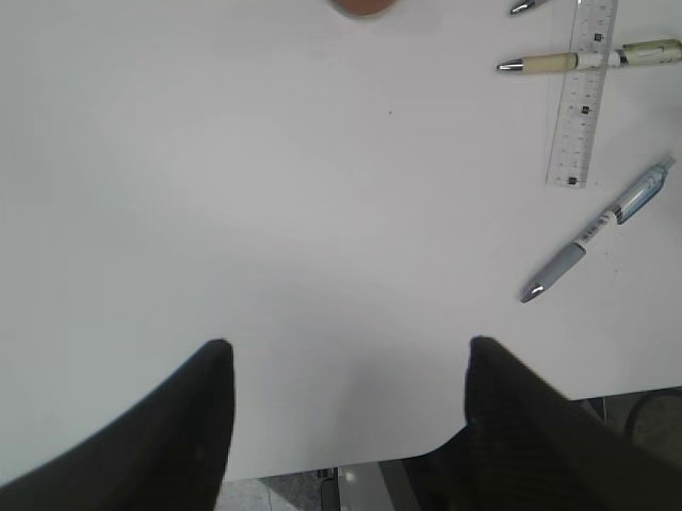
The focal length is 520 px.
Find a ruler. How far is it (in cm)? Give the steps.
Location: (583, 132)
Edge pixels: (562, 89), (601, 96)
Apparent size = √((601 − 562)² + (96 − 89)²) = 40 px
Real size ≈ 2.8 cm
Distance from the camera = focal length × real size / apparent size = 520 × 2.8 / 40 = 36.4 cm
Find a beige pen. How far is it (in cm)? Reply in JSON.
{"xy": [652, 52], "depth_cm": 37.2}
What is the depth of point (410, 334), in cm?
36.7
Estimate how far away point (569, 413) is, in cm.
8.6
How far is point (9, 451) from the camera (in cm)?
35.0
